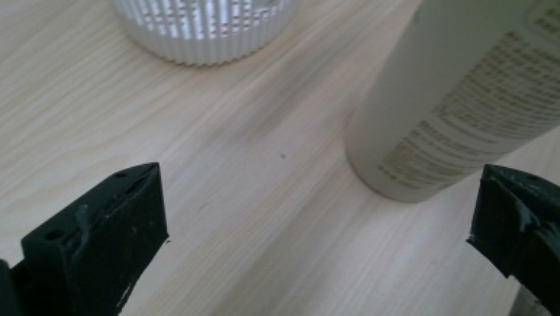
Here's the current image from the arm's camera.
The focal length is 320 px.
**Question:** How far from the basket at pixel (200, 18) is the spot at (559, 138)? Don't use digits.
**Answer:** Twenty-nine centimetres.

**Question:** How far from the bottle at pixel (475, 86) is the spot at (122, 261)? Don't use digits.
**Answer:** Thirteen centimetres.

**Question:** How far from the spot at (392, 265) is the spot at (337, 86)? Don't use digits.
**Answer:** Fourteen centimetres.

**Question:** How far from the spot at (122, 106) is the spot at (372, 241)? Don't use digits.
**Answer:** Nineteen centimetres.

